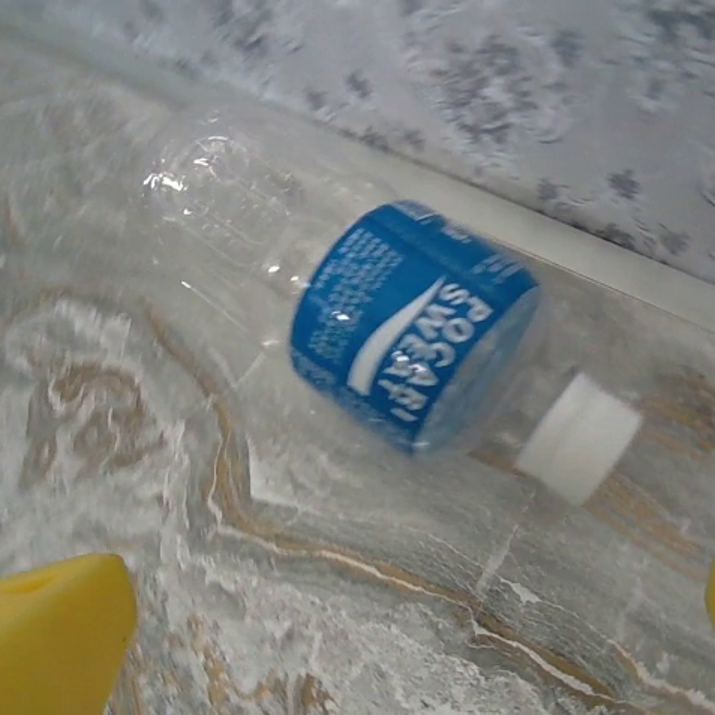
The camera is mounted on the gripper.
If every pixel's x is replaced by image width minus x, does the wallpaper at pixel (706, 131) then sit to the right or left of the bottle at pixel (406, 318)? -> left
Suppose the picture is spun 180°: on which side of the bottle at pixel (406, 318) does the wallpaper at pixel (706, 131) land, right or left? -> left
